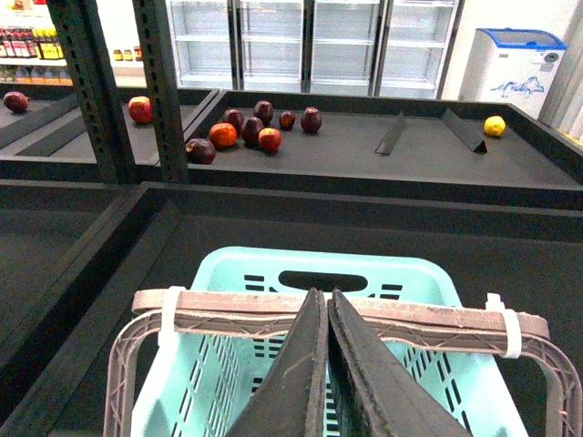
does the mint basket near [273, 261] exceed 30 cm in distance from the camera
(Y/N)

Y

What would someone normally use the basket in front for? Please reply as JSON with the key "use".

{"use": "carrying items"}

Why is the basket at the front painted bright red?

The basket isn't red; it's a pale mint green.

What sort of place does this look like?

It looks like the inside of a grocery store.

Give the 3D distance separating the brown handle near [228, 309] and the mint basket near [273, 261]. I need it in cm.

Approx. 20.7 cm

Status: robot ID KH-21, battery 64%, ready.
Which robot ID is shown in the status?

The robot ID is KH-21.

